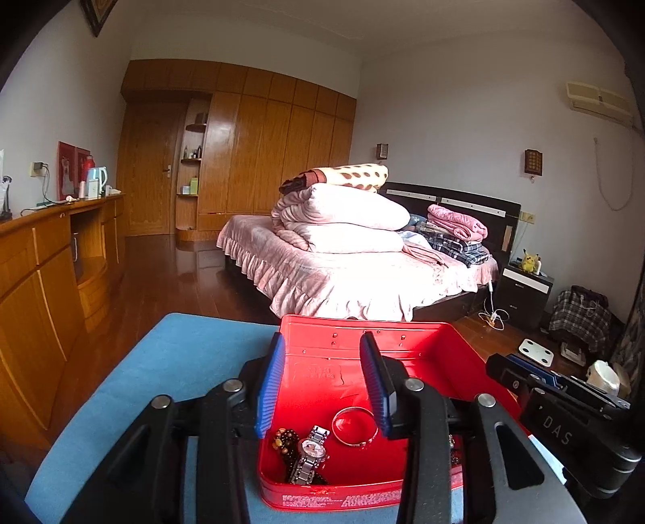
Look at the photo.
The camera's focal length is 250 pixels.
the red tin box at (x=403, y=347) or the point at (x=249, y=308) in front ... the red tin box at (x=403, y=347)
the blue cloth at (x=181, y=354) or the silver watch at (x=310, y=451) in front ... the silver watch
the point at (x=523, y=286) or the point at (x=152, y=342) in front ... the point at (x=152, y=342)
